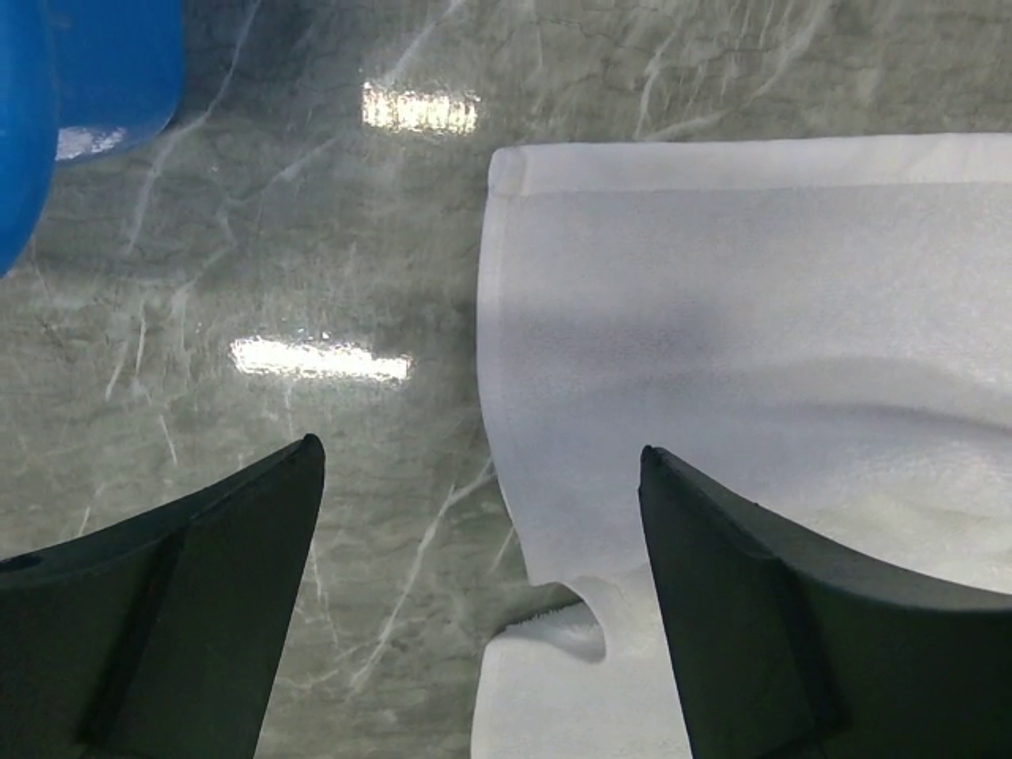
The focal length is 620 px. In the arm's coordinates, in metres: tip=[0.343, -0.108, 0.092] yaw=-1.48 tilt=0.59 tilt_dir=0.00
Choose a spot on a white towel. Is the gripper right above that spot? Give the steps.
White towel: pixel (778, 312)
Spot straight below the gripper: (476, 367)
Offset right in the picture ≈ 0.109 m
Offset up in the picture ≈ 0.022 m
Picture right, in the arm's axes = (cos(yaw), sin(yaw)) = (cos(-1.48), sin(-1.48)) = (0.091, -0.996)
Picture up, in the arm's axes = (-sin(yaw), cos(yaw)) = (0.996, 0.091)
Move = offset right × picture right + offset up × picture up = 0.109 × (0.091, -0.996) + 0.022 × (0.996, 0.091) = (0.032, -0.107) m
New position = tip + move = (0.343, -0.108) + (0.032, -0.107) = (0.375, -0.215) m
Length of the move = √(0.032² + (-0.107)²) = 0.112 m
Lined up (within 0.02 m)? 0.112 ≥ 0.02, so no
